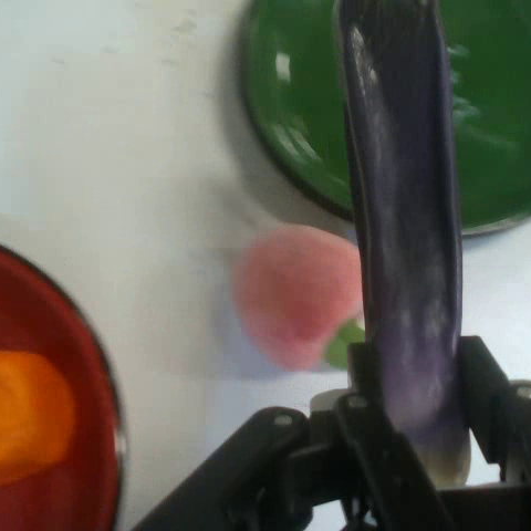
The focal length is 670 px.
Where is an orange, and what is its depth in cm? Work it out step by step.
Location: (1, 417)
Edge pixels: (8, 351), (8, 483)
Size in the image = 483 − 351 = 132 px
Real size ≈ 6.3 cm
Depth = focal length × real size / size in the image = 670 × 6.3 / 132 = 32.0 cm
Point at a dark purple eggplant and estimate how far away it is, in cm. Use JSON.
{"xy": [406, 220], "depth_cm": 17.5}
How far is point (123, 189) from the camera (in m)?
0.382
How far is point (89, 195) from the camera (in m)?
0.379
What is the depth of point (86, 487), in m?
0.323
